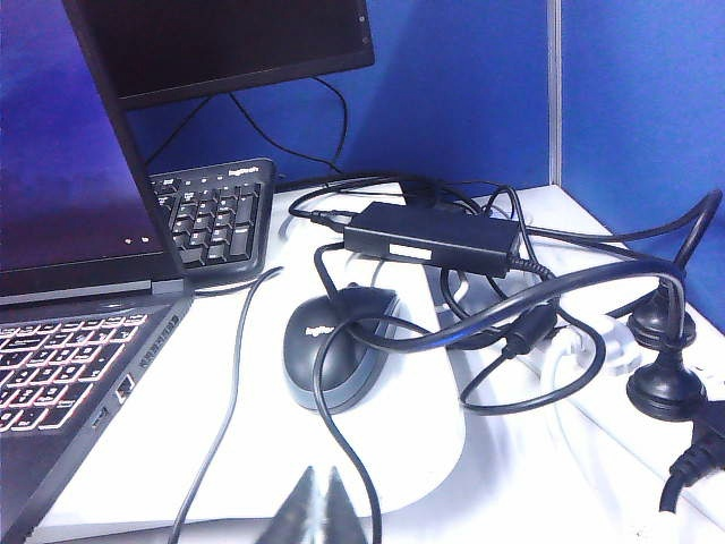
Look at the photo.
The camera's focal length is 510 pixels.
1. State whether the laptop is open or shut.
open
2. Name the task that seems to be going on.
possibly reaching for an item on a cluttered desk
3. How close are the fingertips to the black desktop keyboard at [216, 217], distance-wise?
39.9 cm
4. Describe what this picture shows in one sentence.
A white desk against blue partition panels holds a laptop, a monitor, a Logitech keyboard and mouse, and a power adapter among tangled black cables, with gripper tips at the bottom edge.
